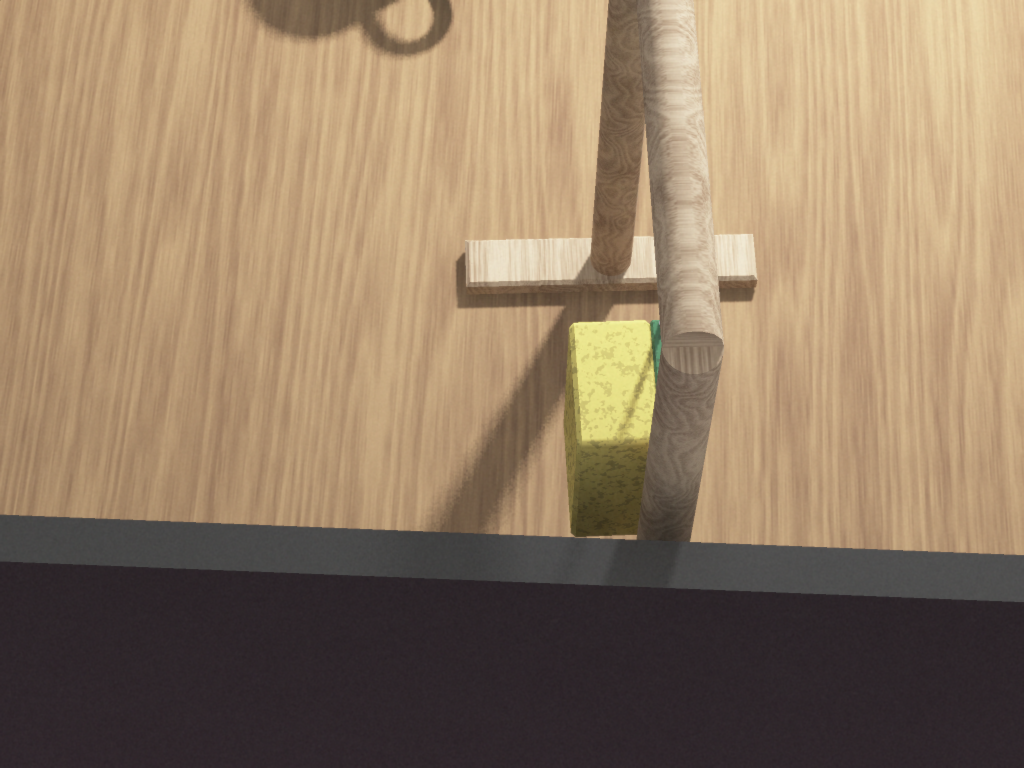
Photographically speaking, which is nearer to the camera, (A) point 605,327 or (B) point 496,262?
(A) point 605,327

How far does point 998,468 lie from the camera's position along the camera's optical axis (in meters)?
1.247

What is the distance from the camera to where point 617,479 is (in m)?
0.982

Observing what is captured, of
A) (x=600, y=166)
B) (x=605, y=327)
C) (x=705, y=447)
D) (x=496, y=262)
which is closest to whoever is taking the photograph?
(x=705, y=447)

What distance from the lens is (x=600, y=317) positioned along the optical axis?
1.290 metres

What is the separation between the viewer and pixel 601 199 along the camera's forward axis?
1228mm

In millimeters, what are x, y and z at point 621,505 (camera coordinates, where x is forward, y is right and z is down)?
(1004, 47, 52)

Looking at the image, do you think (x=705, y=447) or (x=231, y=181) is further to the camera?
(x=231, y=181)

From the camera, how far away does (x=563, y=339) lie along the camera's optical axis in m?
1.283

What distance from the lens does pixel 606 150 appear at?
3.897ft

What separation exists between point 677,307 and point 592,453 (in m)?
0.123

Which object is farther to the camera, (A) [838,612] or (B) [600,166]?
(B) [600,166]

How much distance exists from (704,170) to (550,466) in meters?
0.383

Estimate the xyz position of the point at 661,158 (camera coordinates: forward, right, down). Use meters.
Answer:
(0.887, 0.056, -0.085)

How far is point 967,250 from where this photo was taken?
1.313 m

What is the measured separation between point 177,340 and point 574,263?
0.221 metres

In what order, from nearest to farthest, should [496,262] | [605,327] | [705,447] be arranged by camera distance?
[705,447], [605,327], [496,262]

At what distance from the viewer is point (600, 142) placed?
118.9 centimetres

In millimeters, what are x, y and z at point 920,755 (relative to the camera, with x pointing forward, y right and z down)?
(1057, 184, 167)

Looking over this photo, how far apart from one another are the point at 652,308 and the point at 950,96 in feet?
0.749

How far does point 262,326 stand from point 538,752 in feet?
1.072

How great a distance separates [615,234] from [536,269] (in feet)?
0.195

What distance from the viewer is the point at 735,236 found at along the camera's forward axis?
130.2cm
